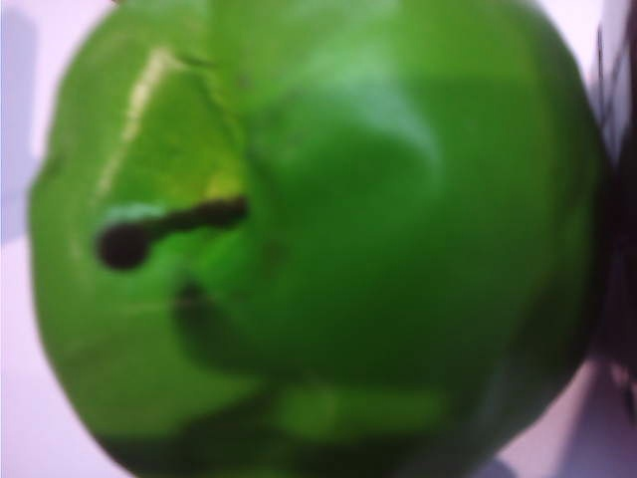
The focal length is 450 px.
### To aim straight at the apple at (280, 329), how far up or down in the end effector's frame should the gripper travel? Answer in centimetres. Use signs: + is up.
5.0

